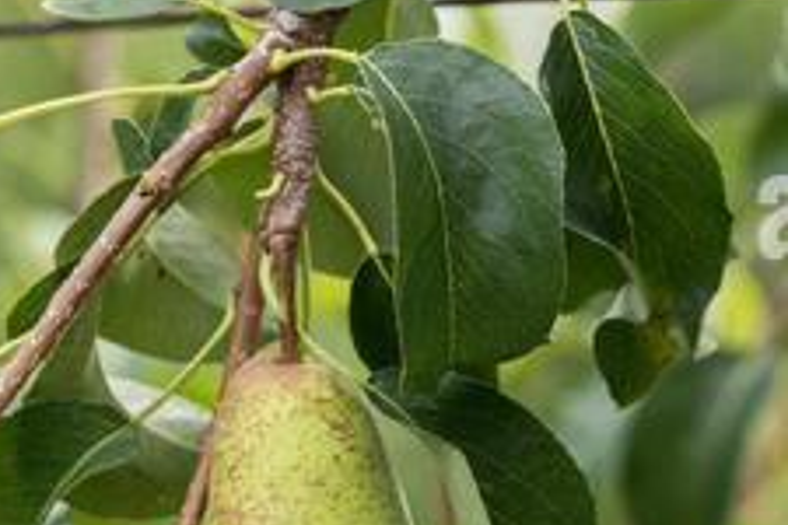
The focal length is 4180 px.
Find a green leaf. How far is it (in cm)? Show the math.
Position in the image: (639, 173)
Endpoints: (569, 15), (695, 344)
Size in pixels = sqrt((695 - 569)^2 + (344 - 15)^2) = 352 px
Physical size: about 6.6 cm
Distance = focal length * physical size / size in pixels = 4180 * 6.6 / 352 = 78.4 cm
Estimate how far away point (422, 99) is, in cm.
75.3
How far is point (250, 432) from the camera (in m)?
0.777
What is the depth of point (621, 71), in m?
0.779
